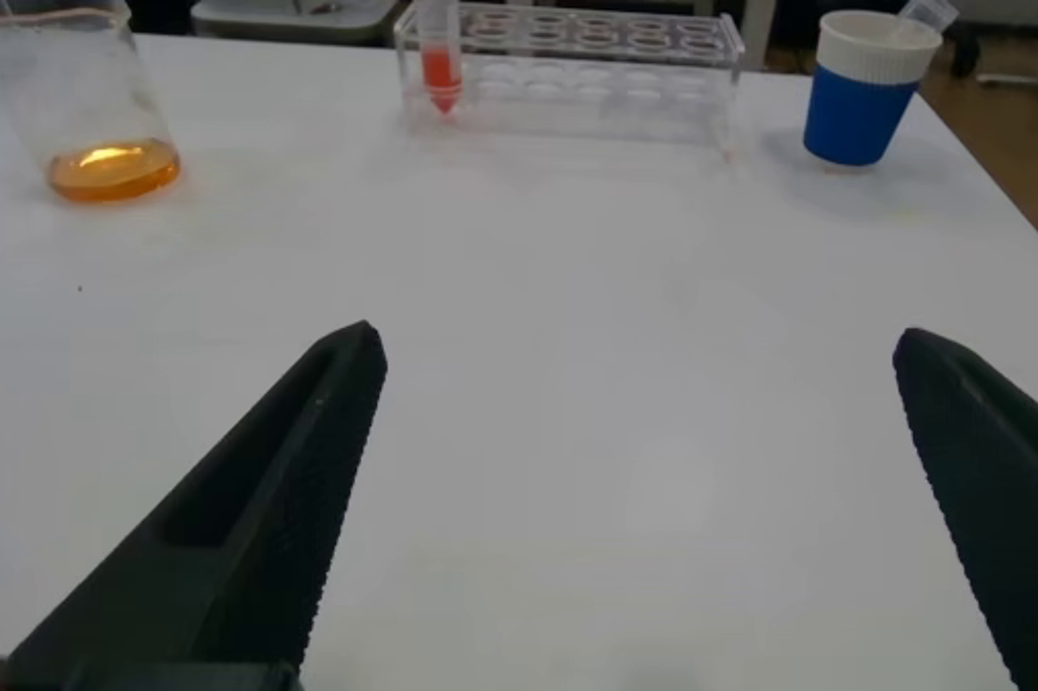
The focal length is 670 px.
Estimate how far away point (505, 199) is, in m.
0.44
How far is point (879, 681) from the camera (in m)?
0.23
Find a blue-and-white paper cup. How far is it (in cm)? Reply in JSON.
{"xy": [874, 44], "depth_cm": 41.8}
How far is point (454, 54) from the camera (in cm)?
47.2
